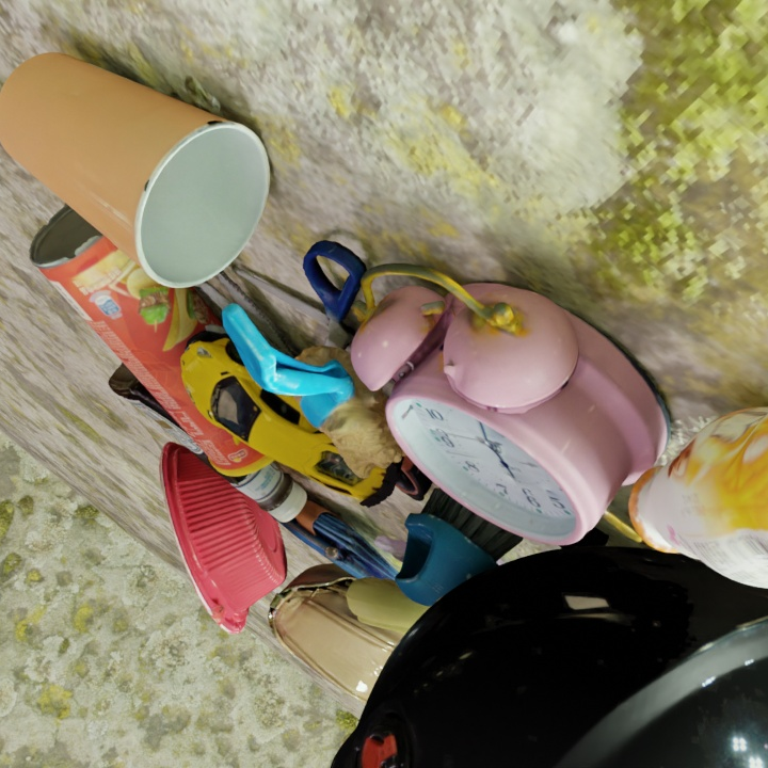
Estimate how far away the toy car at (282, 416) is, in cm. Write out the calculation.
Edges: (182, 352), (381, 502)
True span across the line of sight ~ 15.4 cm
Span in pixels = sqrt((381 - 182)**2 + (502 - 352)**2) = 249 px
Focal length ~ 980 px
Depth = focal length * true span / span in pixels = 980 * 15.4 / 249 = 60.6 cm
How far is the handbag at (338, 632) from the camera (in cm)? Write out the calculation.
Edges: (276, 594), (376, 678)
True span across the line of sight ~ 12.9 cm
Span in pixels = sqrt((376 - 276)**2 + (678 - 594)**2) = 131 px
Depth = focal length * true span / span in pixels = 980 * 12.9 / 131 = 96.5 cm
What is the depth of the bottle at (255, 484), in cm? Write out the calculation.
Edges: (115, 371), (302, 511)
True span across the line of sight ~ 19.6 cm
Span in pixels = sqrt((302 - 115)**2 + (511 - 371)**2) = 234 px
Depth = focal length * true span / span in pixels = 980 * 19.6 / 234 = 82.1 cm
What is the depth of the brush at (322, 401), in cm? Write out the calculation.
Edges: (229, 304), (401, 461)
True span across the line of sight ~ 10.6 cm
Span in pixels = sqrt((401 - 229)**2 + (461 - 304)**2) = 233 px
Depth = focal length * true span / span in pixels = 980 * 10.6 / 233 = 44.6 cm
